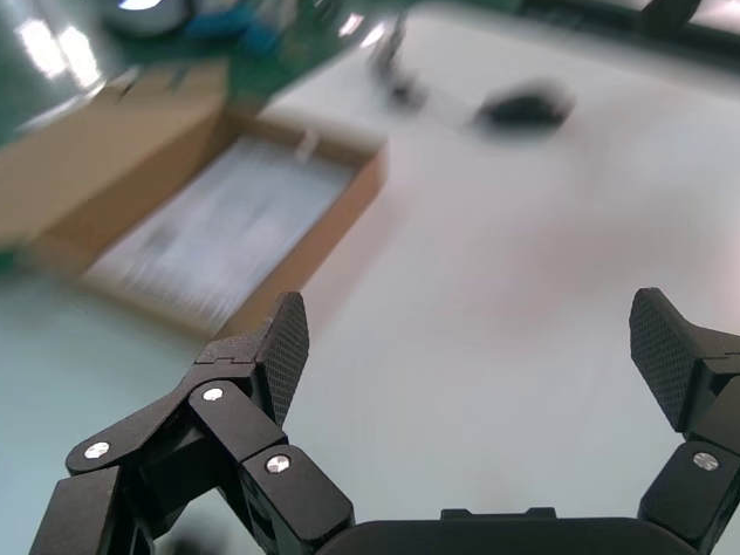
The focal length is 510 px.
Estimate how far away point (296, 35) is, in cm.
240.6
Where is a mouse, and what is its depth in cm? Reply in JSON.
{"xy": [532, 107], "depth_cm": 58.6}
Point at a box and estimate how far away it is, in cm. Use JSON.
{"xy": [81, 191], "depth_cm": 41.8}
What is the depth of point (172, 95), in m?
0.518
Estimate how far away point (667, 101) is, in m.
0.627
